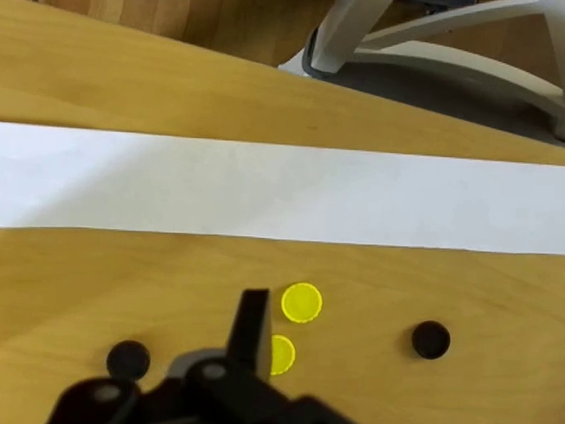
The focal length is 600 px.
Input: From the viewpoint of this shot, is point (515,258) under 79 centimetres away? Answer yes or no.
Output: yes
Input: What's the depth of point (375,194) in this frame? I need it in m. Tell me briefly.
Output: Point (375,194) has a depth from the camera of 0.479 metres.
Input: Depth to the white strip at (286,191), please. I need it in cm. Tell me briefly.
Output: The distance between the lens and the white strip at (286,191) is 47.1 centimetres.
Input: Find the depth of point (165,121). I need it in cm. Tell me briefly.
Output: From where the picture was taken, point (165,121) is about 45.6 centimetres away.
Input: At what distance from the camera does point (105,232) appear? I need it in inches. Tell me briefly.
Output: The depth of point (105,232) is 18.1 inches.
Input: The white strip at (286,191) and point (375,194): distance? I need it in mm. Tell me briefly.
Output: The real-world distance between the white strip at (286,191) and point (375,194) is approximately 72 millimetres.
